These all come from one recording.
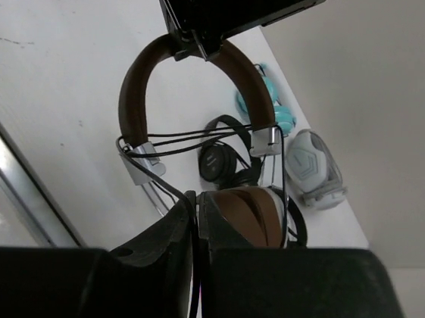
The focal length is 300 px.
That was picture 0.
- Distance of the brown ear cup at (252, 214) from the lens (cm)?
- ~24.0 cm.
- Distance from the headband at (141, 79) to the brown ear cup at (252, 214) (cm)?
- ~13.5 cm.
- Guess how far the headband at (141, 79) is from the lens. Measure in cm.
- ~21.7 cm.
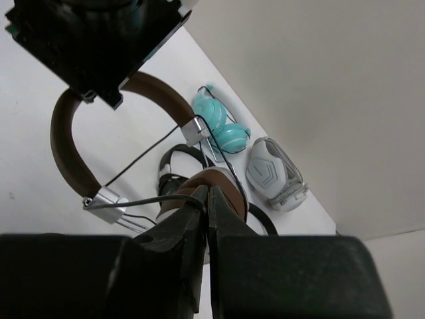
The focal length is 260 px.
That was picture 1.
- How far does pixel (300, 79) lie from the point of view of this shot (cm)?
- ~70.1 cm.
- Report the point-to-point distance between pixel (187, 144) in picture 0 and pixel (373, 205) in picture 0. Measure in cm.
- ~65.4 cm.
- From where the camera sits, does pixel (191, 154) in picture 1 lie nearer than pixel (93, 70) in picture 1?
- No.
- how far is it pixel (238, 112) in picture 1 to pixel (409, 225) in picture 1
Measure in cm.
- ~65.6 cm.
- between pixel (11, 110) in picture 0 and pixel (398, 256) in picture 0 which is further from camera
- Pixel (398, 256) in picture 0.
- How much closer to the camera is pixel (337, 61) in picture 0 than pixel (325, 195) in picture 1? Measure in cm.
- 12.9 cm.
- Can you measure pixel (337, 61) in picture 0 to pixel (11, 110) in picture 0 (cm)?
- ~71.5 cm.
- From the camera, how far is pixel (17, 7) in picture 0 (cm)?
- ~37.6 cm.
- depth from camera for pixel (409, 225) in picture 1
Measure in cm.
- ~82.1 cm.
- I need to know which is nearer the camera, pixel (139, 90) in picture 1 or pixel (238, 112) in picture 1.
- Pixel (139, 90) in picture 1.
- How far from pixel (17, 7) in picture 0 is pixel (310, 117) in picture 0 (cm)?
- ~72.7 cm.
